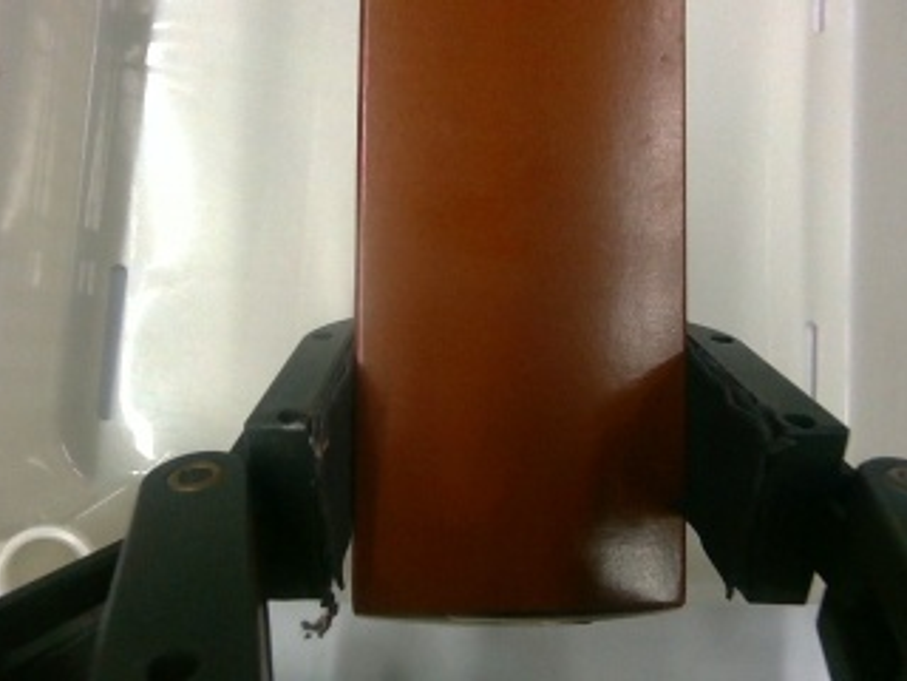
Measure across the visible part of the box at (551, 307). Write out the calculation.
Actual span ≈ 4.5 cm
Edge pixels: (358, 307), (684, 307)
Span in pixels = 684 - 358 = 326 px
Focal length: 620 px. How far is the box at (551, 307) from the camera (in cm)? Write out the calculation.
Depth = focal length * actual span / span in pixels = 620 * 4.5 / 326 = 8.6 cm
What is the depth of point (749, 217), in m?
0.163
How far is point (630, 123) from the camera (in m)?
0.085
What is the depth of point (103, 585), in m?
0.066
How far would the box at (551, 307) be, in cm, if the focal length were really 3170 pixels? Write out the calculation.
Depth = focal length * actual span / span in pixels = 3170 * 4.5 / 326 = 43.8 cm
